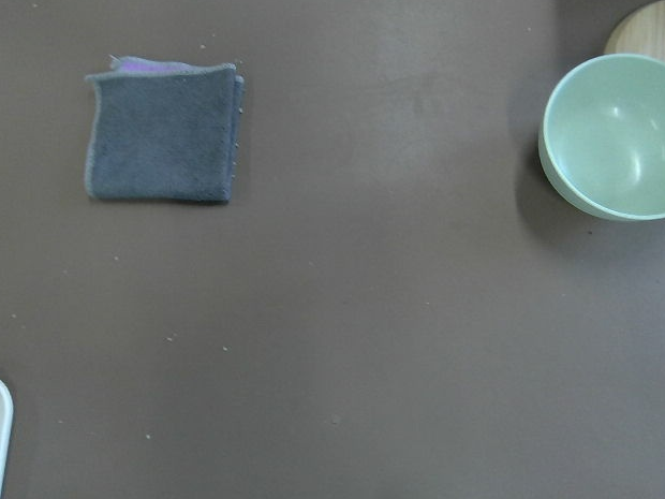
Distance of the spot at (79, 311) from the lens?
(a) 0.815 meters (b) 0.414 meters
(b) 0.414 meters
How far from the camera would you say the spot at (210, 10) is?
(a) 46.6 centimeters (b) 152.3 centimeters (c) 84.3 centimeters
(a) 46.6 centimeters
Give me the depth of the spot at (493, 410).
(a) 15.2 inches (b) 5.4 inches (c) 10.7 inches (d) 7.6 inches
(a) 15.2 inches
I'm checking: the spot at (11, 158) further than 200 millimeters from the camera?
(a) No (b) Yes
(b) Yes
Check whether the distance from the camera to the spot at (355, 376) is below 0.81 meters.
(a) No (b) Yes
(b) Yes
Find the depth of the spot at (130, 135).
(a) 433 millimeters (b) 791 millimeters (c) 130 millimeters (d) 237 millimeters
(a) 433 millimeters
